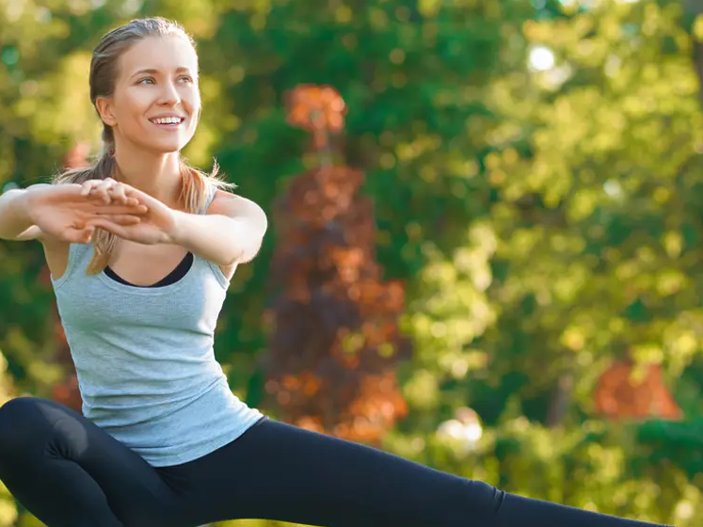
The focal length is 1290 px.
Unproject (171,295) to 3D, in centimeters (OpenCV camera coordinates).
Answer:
(-52, 9, 380)

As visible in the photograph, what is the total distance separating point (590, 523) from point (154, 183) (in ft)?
5.72

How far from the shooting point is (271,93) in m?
22.7

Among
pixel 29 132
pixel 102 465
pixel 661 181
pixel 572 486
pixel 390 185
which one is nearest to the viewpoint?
pixel 102 465

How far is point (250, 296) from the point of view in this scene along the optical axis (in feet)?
71.1

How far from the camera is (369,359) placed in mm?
15629

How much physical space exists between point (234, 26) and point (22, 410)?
62.6 ft

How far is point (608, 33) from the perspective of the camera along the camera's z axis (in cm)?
1884

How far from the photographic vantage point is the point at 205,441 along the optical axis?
3858 mm

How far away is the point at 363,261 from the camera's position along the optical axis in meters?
15.8

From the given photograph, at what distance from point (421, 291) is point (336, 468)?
55.9ft

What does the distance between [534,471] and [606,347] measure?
9150 millimetres

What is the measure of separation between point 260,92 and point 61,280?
1912 cm

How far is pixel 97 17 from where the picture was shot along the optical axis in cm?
2445

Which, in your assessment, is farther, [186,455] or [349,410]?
[349,410]

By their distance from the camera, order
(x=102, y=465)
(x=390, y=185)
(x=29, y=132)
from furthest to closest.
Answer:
(x=29, y=132) → (x=390, y=185) → (x=102, y=465)

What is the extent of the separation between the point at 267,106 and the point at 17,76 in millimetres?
5705

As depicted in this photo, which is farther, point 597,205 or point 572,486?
point 597,205

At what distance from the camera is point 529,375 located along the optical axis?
30.4 metres

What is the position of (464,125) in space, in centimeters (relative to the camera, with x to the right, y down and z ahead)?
(180, -219, 2043)

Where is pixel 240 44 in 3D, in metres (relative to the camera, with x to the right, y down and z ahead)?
(-1.87, -3.70, 22.01)

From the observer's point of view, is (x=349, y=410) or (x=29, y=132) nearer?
(x=349, y=410)

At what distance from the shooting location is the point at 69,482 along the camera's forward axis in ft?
11.9
